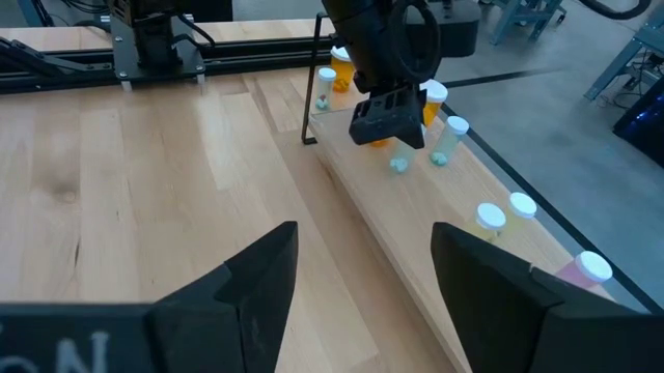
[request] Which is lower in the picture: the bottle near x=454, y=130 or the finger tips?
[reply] the finger tips
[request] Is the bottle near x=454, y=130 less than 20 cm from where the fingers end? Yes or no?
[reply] no
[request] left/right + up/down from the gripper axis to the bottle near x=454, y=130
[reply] right: 13.2 cm / down: 2.6 cm
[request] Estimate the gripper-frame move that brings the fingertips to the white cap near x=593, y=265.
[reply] right: 21.4 cm / down: 11.3 cm / forward: 14.6 cm
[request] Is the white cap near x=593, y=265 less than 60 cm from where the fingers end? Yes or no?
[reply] yes
